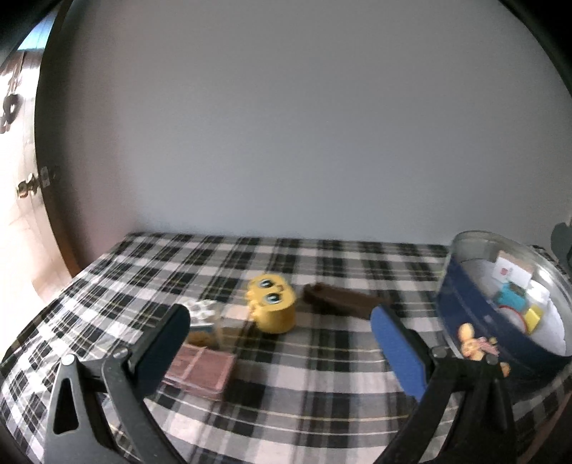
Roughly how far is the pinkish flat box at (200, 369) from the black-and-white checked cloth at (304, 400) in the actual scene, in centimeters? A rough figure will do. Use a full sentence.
The distance from the pinkish flat box at (200, 369) to the black-and-white checked cloth at (304, 400) is 8 centimeters.

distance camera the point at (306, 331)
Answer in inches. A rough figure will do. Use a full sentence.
The depth of the point at (306, 331) is 8 inches.

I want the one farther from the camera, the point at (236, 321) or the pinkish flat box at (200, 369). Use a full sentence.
Measured from the camera, the farther of the point at (236, 321) and the pinkish flat box at (200, 369) is the point at (236, 321).

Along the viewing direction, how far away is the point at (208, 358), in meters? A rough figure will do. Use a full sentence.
From the viewpoint of this photo, the point at (208, 358) is 0.16 meters away.

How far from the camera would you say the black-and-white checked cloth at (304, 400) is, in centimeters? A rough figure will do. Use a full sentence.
The distance from the camera to the black-and-white checked cloth at (304, 400) is 14 centimeters.

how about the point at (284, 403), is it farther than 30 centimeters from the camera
No

